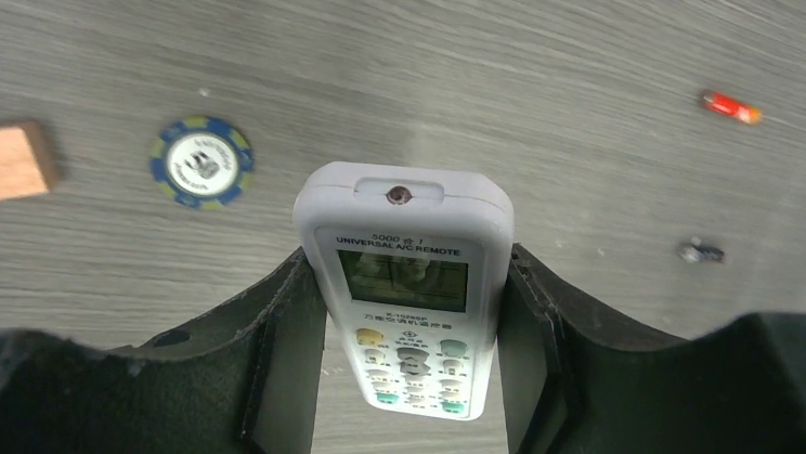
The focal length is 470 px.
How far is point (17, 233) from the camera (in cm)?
18.4
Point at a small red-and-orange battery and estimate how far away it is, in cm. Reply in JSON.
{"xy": [723, 104], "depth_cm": 27.5}
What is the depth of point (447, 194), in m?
0.099
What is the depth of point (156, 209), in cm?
19.9
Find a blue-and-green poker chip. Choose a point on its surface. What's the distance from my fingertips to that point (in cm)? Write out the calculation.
Where the fingertips would meet: pixel (417, 253), depth ~ 14.9 cm
Blue-and-green poker chip: pixel (199, 153), depth ~ 19.4 cm
Forward = object depth - fingertip depth = 19.4 - 14.9 = 4.5 cm
Right of the fingertips ~ -9.2 cm
Down from the fingertips ~ -3.6 cm
Straight-line distance = sqrt(forward**2 + right**2 + down**2) = sqrt(4.5**2 + (-9.2)**2 + (-3.6)**2) = 10.9 cm
